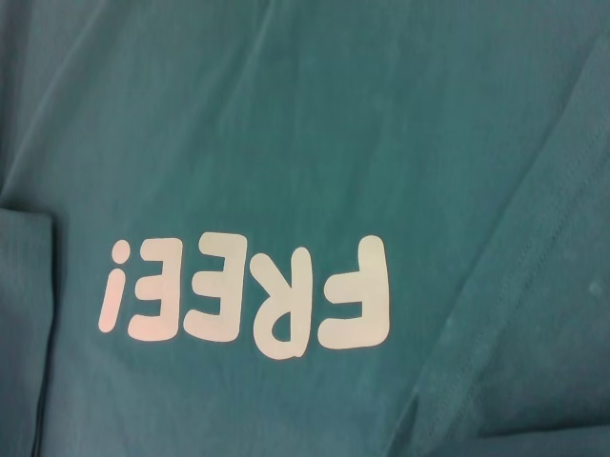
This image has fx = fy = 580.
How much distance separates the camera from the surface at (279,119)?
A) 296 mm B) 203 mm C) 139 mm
A
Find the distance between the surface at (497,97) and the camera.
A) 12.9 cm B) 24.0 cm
B
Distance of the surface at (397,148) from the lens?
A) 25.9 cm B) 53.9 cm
A
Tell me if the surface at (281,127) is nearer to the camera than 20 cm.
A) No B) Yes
A
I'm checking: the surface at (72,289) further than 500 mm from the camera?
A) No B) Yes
A
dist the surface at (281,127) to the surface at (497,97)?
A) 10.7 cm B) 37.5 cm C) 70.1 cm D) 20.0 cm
A
